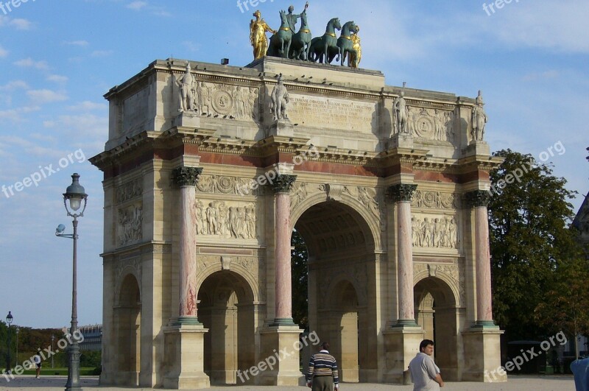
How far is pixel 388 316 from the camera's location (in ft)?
140

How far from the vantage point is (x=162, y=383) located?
3794 centimetres

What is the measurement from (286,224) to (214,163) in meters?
3.65

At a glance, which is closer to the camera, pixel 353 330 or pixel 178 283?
pixel 178 283

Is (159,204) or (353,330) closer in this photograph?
(159,204)

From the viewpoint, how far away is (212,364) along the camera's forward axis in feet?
141

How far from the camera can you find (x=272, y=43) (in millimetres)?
44031

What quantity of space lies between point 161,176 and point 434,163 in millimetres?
12133

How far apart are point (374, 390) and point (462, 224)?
12.5m

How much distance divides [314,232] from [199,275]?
9008mm

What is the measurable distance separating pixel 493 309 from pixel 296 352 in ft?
56.4

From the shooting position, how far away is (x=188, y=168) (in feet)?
126

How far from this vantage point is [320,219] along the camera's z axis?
4575cm

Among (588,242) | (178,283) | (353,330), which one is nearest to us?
(178,283)

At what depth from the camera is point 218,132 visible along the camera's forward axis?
40344 mm

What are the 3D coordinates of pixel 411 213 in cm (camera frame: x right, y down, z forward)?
(494, 78, 4362)

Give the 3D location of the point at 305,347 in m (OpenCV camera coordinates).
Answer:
(0.52, 6.99, 47.34)

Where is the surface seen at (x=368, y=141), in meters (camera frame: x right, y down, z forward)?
(3.11, -2.29, 43.41)

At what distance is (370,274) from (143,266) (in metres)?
9.73

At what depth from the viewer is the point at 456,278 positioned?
1761 inches

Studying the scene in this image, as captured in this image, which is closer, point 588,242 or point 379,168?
point 379,168

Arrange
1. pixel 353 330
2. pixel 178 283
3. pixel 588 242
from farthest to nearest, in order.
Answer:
pixel 588 242, pixel 353 330, pixel 178 283

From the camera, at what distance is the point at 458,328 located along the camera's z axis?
4434cm
